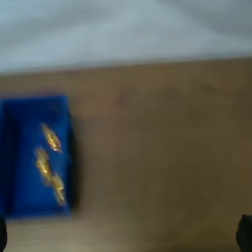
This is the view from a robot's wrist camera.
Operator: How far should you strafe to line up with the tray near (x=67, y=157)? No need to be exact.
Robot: Left by 8 centimetres
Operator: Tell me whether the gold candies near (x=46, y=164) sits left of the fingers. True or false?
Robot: True
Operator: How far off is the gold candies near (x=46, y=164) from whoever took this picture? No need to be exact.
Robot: Approx. 38 centimetres
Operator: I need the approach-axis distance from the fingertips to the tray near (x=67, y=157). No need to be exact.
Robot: Approx. 20 centimetres
